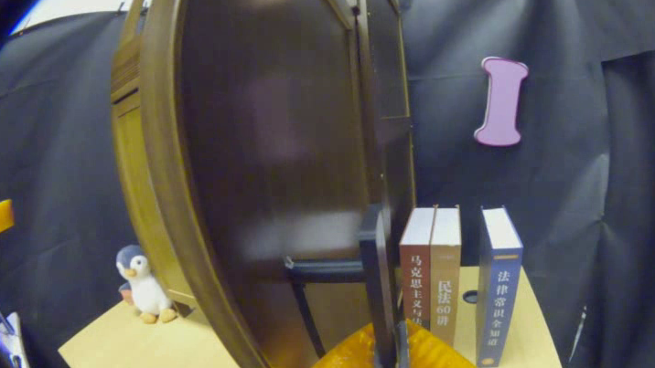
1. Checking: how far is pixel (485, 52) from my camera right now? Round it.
58 cm
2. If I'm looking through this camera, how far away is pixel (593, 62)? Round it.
47 cm
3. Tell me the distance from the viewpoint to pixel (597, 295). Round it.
51 cm
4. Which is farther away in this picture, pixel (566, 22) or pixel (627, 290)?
pixel (566, 22)
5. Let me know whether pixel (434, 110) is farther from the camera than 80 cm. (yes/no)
no
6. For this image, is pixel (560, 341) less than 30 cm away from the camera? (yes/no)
no
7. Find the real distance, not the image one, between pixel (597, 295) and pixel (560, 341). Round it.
27 cm
